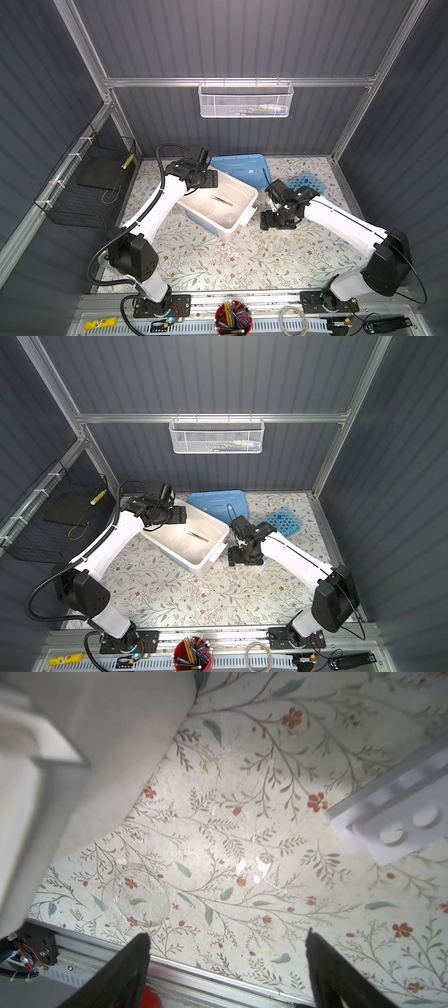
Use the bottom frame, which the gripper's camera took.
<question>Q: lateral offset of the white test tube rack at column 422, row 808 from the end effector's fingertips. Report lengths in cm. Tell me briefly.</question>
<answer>Maybe 13.4 cm right.</answer>
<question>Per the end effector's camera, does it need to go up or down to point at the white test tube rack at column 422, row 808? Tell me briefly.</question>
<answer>Should be up.</answer>
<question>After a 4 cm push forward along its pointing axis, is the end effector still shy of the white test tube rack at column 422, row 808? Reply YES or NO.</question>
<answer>YES</answer>
